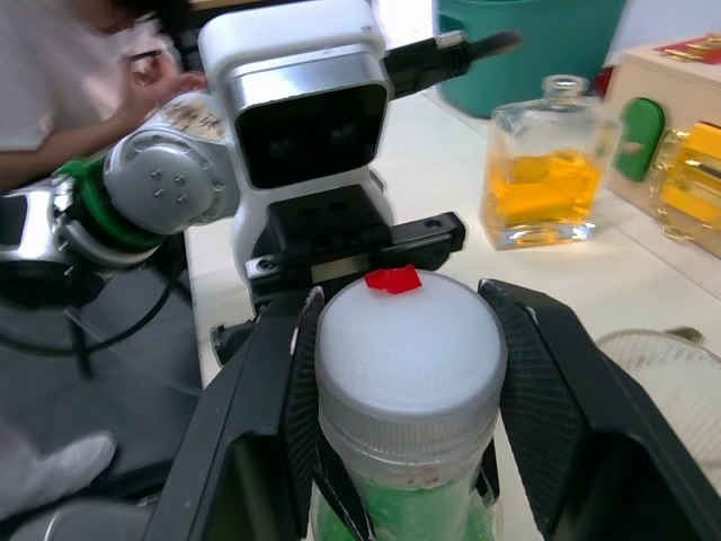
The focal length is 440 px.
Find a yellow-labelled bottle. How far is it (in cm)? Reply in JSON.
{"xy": [552, 147], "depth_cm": 35.4}
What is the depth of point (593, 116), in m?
0.35
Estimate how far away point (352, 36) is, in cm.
10.8
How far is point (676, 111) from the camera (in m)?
0.38
